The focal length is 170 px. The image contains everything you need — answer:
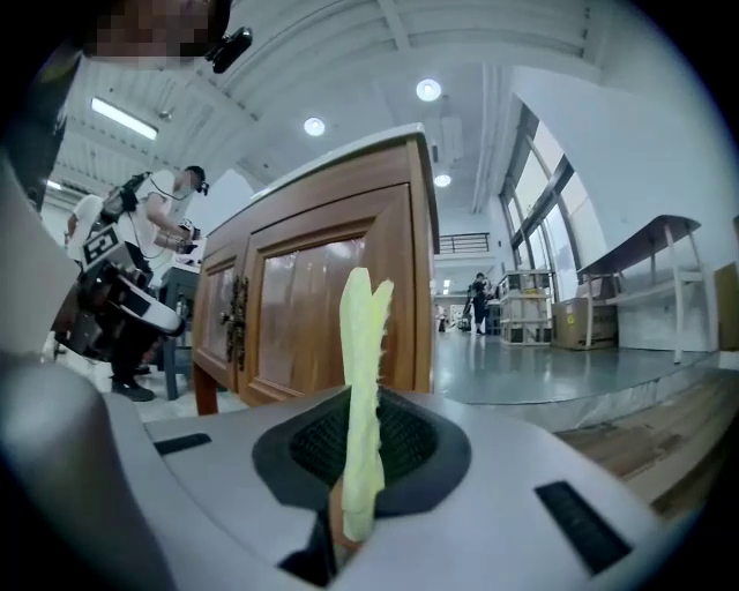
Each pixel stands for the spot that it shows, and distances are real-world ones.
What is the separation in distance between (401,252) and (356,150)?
0.164 m

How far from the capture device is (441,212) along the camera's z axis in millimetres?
5939

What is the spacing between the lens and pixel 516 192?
326.8 cm

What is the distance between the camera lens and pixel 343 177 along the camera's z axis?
19.7 cm

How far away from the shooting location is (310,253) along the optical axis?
0.204 m

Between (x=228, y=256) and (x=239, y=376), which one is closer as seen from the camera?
(x=239, y=376)

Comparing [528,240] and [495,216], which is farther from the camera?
[495,216]

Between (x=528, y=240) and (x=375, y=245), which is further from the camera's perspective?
(x=528, y=240)

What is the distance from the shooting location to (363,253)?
173mm

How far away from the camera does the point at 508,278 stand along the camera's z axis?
1.782 metres

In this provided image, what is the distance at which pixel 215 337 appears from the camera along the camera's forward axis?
0.957ft

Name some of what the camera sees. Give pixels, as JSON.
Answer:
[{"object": "cloth", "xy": [363, 380]}]

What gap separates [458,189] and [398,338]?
22.563 feet

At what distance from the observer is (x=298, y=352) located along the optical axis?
19.1cm

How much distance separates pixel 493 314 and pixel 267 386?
4.538 metres

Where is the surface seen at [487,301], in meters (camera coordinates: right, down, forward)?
(2.913, 0.084, 3.817)

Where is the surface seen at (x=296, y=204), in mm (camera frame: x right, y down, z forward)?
(-106, -135, 224)

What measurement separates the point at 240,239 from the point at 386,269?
0.983 ft
